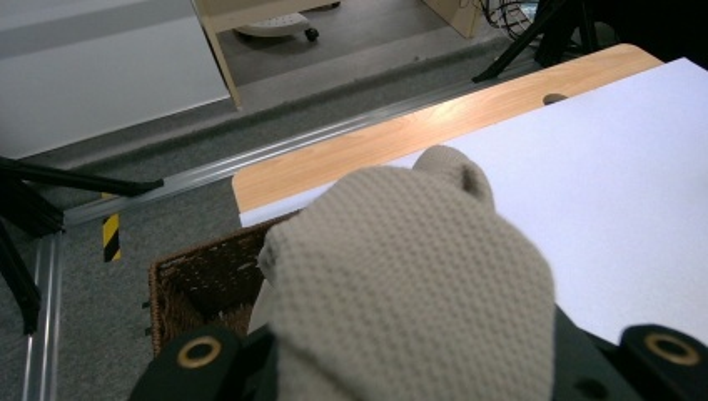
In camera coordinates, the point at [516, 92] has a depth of 63.1 centimetres.
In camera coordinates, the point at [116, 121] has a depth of 137.3 centimetres.
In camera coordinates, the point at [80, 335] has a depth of 102.7 centimetres.
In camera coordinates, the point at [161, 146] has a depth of 142.7 centimetres.
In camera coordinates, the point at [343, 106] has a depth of 153.2 centimetres.
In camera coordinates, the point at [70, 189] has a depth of 130.9 centimetres.
